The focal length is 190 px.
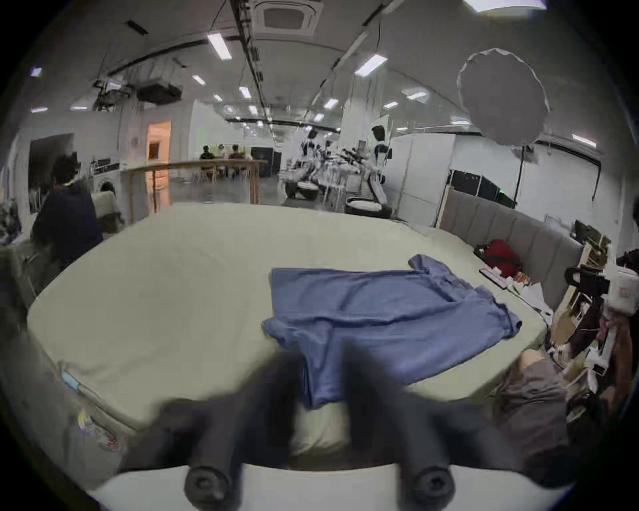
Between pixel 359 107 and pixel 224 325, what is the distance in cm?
672.7

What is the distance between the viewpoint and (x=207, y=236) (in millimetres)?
601

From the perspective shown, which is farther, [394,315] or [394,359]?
[394,315]

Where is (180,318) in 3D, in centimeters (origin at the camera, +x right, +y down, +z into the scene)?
(-25.0, 11.2, 26.8)

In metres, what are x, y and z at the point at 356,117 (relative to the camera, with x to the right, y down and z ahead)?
(1.171, -4.394, 4.888)

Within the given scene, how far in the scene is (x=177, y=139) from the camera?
442.6 cm

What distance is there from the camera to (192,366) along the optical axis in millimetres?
198

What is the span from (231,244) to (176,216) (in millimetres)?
495

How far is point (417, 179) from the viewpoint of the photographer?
2939mm

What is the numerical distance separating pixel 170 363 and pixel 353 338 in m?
0.294

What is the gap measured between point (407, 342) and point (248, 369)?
0.268m

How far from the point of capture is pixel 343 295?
1.282 feet

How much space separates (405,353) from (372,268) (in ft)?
1.026

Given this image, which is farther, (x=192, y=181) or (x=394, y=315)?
(x=192, y=181)

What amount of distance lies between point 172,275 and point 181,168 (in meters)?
1.765

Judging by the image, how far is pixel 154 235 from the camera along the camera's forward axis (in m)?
0.544

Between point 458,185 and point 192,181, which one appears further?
point 192,181

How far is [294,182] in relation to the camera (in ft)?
12.042

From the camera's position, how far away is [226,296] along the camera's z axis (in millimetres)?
348

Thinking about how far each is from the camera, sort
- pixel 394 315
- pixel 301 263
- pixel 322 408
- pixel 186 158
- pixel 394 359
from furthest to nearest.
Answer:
1. pixel 186 158
2. pixel 301 263
3. pixel 394 315
4. pixel 394 359
5. pixel 322 408

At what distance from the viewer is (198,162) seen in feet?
4.709

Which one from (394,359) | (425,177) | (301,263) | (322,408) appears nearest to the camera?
(322,408)

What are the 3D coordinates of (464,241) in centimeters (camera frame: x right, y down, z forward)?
(102.6, -10.1, 108.2)
